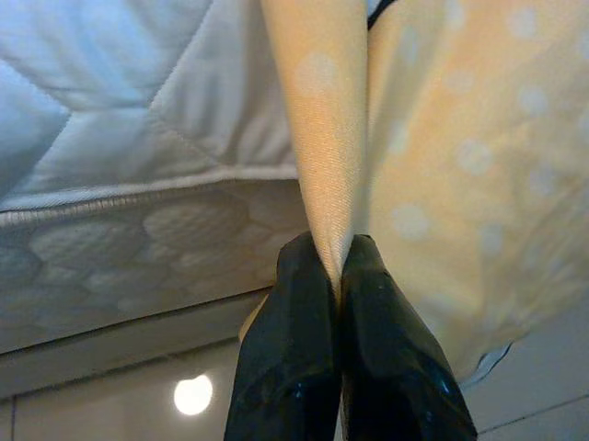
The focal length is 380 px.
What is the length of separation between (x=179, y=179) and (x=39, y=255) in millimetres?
118

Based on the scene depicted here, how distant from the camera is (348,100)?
8.6 cm

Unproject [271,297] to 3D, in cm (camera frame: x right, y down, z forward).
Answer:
(-0.5, 1.5, 7.0)

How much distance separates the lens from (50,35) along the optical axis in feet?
0.576

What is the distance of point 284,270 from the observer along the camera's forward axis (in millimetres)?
74

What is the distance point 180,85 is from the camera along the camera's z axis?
0.191 metres

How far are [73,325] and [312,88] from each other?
397mm

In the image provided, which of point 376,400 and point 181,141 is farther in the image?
point 181,141

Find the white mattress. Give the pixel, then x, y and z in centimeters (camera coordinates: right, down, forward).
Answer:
(120, 119), at (-9.5, -5.3, 19.4)

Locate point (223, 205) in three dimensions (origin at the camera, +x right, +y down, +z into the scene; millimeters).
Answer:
(-53, -10, 260)

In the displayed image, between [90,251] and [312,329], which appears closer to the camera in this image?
[312,329]

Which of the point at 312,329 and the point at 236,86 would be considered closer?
the point at 312,329

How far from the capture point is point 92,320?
37.3 centimetres

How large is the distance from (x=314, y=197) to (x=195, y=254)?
0.244 m

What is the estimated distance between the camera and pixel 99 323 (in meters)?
0.390

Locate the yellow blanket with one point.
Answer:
[461,138]

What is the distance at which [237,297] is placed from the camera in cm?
43.5

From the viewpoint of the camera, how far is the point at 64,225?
232 millimetres
